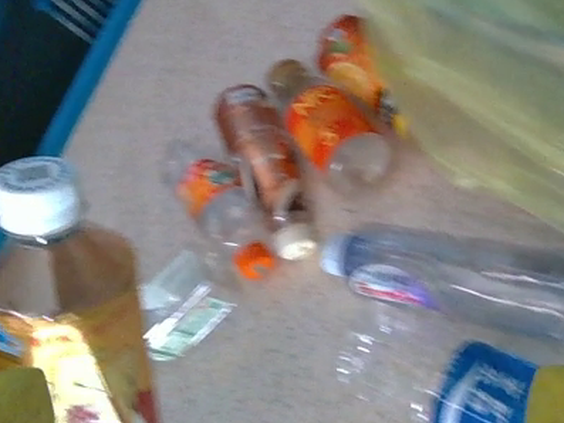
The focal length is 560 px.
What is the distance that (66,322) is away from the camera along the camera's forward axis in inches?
8.24

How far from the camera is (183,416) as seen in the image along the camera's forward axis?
0.481m

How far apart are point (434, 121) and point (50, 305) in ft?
0.504

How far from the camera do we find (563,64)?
0.114 metres

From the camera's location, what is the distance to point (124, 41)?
77.2 cm

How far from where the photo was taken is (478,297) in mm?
344

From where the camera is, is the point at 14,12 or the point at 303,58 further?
the point at 14,12

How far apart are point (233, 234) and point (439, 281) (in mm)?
190

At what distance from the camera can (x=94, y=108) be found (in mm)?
746

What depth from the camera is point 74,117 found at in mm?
781

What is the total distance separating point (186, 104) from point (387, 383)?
39.2 centimetres

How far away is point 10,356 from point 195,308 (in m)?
0.268

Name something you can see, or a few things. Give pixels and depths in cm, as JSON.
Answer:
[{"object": "held bottle", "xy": [57, 310], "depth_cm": 20.9}]

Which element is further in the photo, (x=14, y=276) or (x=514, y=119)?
(x=14, y=276)

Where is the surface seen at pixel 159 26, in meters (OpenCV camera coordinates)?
(-0.165, -0.250, 0.738)

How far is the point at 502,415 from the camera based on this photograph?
0.296 m

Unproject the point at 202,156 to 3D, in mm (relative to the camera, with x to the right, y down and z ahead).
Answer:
(-74, -51, 515)

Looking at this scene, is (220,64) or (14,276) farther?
(220,64)
